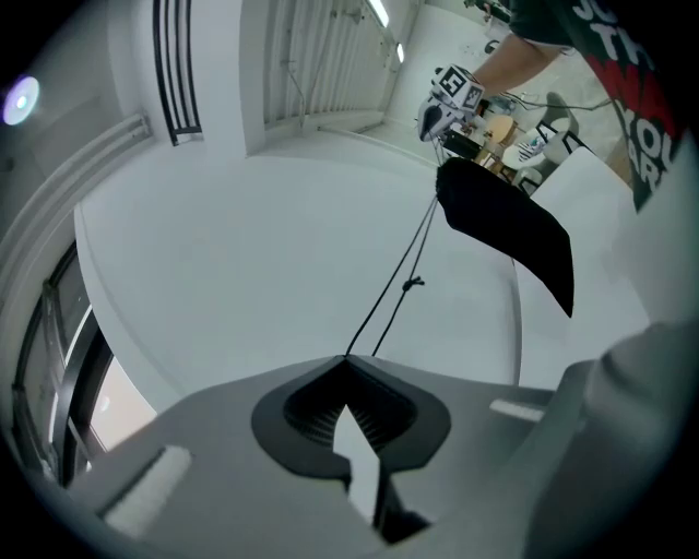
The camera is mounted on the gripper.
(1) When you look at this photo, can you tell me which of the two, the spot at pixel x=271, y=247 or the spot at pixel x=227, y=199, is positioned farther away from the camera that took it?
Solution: The spot at pixel x=227, y=199.
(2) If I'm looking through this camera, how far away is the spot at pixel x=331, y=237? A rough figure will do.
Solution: 610 mm.
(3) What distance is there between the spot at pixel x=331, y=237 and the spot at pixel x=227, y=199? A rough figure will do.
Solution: 537 mm.
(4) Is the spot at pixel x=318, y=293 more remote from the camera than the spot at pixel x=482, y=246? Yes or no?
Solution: No.
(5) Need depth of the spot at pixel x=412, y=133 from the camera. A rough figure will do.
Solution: 3557 mm.
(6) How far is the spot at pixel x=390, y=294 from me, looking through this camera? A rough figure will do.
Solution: 530 mm.
